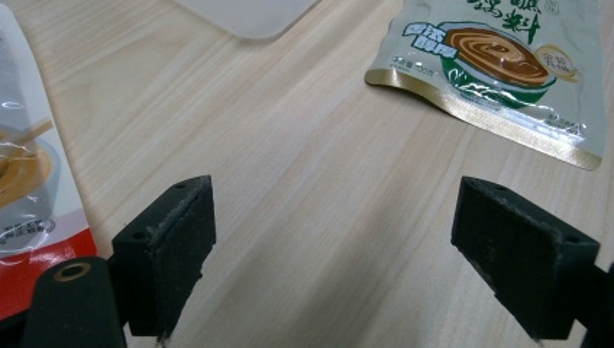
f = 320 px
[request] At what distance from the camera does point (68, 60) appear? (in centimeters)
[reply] 16.4 cm
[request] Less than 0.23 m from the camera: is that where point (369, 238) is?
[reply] Yep
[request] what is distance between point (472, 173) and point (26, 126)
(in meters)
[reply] 0.209 m
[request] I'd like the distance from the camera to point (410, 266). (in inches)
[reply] 5.1 in
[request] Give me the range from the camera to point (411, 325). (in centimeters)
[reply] 12.0 cm
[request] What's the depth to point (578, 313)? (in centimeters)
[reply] 6.4 cm
